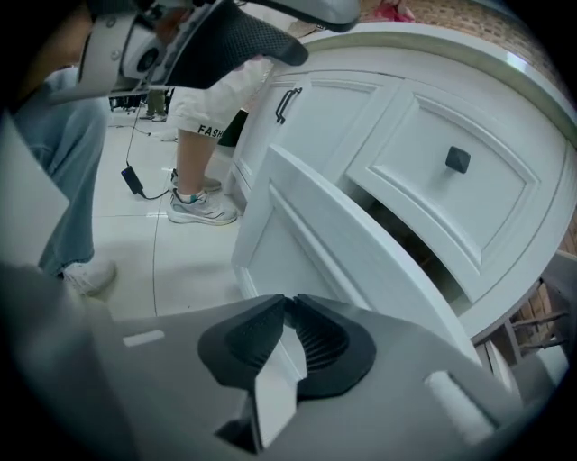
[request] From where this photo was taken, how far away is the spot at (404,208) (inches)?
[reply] 5.9
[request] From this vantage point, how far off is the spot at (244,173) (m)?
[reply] 0.505
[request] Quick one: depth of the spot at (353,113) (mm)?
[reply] 193
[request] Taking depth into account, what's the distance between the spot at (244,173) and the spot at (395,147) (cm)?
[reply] 49.5
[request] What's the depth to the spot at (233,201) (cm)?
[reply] 68.7
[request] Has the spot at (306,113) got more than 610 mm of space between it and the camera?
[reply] no
